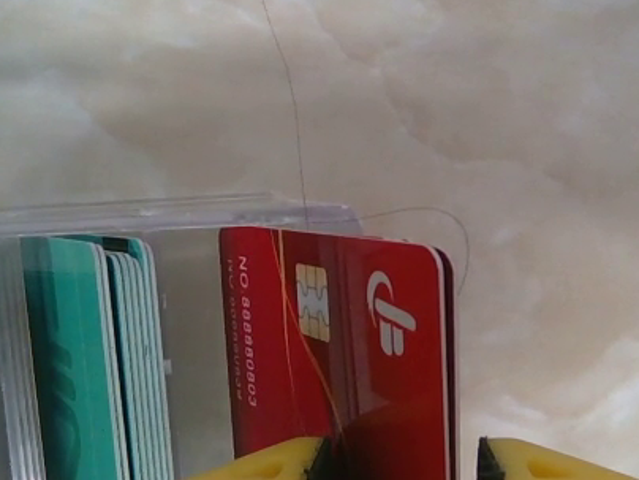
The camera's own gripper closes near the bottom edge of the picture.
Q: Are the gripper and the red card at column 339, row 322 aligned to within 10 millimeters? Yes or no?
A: no
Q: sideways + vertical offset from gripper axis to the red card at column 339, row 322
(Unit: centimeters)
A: Shift 1.0 centimeters left and 2.2 centimeters up.
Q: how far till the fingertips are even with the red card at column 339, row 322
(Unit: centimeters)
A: About 0.7 centimeters along the axis.
